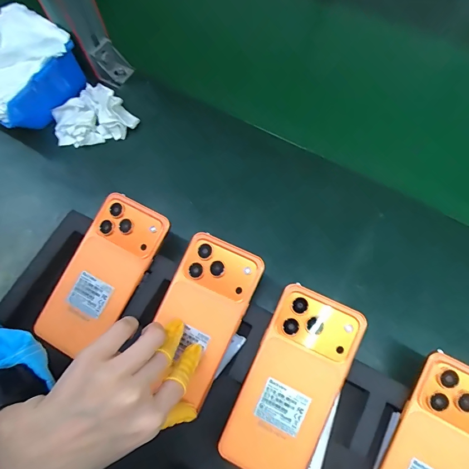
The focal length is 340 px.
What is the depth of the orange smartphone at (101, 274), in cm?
34.0
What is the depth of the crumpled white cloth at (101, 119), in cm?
45.3
